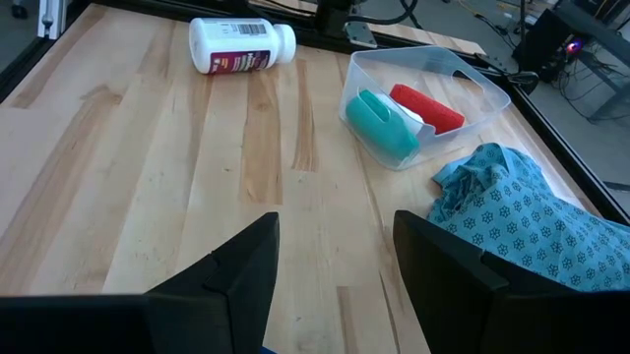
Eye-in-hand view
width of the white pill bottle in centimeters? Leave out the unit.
6.4
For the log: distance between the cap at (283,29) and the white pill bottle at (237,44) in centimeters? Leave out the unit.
7.7
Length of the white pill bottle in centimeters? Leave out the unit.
13.9
